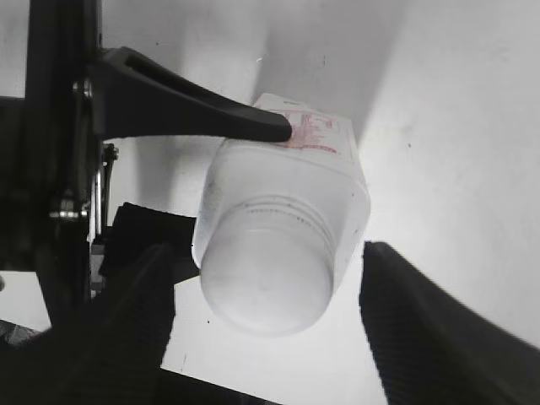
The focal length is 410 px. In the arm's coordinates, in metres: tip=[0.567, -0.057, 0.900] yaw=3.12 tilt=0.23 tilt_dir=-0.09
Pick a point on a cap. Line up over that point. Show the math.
Cap: pixel (266, 288)
Going straight down, the gripper lands at: (268, 274)
Offset right in the image ≈ 0.001 m
Offset up in the image ≈ -0.002 m
Image right, in the arm's axes = (cos(yaw), sin(yaw)) = (cos(3.12), sin(3.12)) = (-1.000, 0.022)
Image up, in the arm's axes = (-sin(yaw), cos(yaw)) = (-0.022, -1.000)
Move = offset right · image right + offset up · image up = 0.001 · (-1.000, 0.022) + (-0.002) · (-0.022, -1.000) = (-0.001, 0.002) m
Target = tip + move = (0.567, -0.057) + (-0.001, 0.002) = (0.566, -0.055) m
Distance to move = √((-0.001)² + 0.002²) = 0.002 m
Lined up to begin with (within 0.02 m)? 0.002 < 0.02, so yes
